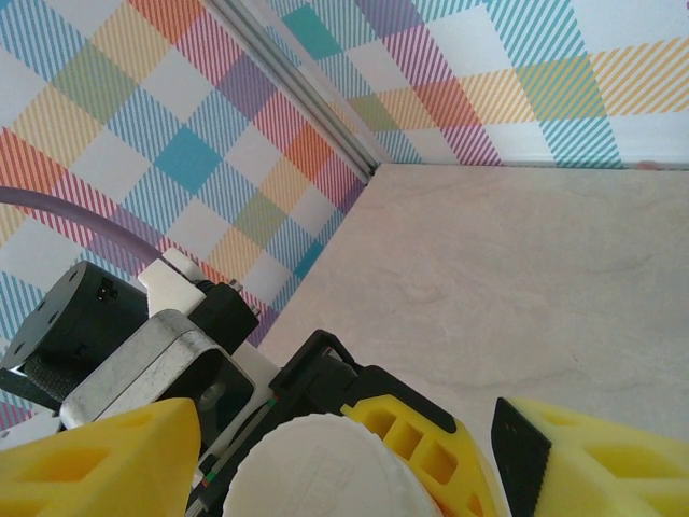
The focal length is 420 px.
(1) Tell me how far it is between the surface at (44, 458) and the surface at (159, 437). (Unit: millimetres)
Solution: About 17 mm apart.
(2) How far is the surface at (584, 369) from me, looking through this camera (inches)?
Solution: 17.0 in.
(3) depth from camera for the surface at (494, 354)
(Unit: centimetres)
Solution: Close to 50.2 cm.
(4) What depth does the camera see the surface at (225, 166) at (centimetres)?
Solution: It's roughly 77.8 cm from the lens.
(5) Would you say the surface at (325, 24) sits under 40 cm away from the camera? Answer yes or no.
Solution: No.
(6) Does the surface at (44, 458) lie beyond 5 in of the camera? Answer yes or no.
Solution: No.
